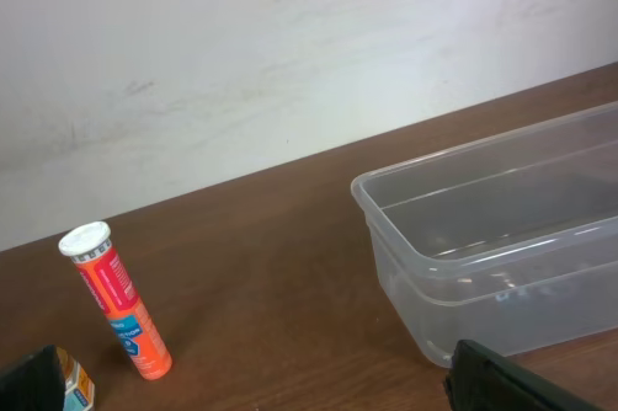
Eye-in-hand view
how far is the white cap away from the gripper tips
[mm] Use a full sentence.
From the fingertips, the distance to the white cap comes to 202 mm.

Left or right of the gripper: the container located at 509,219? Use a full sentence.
From the hand's current position, the container located at 509,219 is to the right.

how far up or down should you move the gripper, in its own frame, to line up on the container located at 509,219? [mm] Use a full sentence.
The gripper's vertical error to the container located at 509,219, expressed in its own frame, is 79 mm down.

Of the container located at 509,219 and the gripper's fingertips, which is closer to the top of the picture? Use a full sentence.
The container located at 509,219 is nearer the top of the picture than the gripper's fingertips.

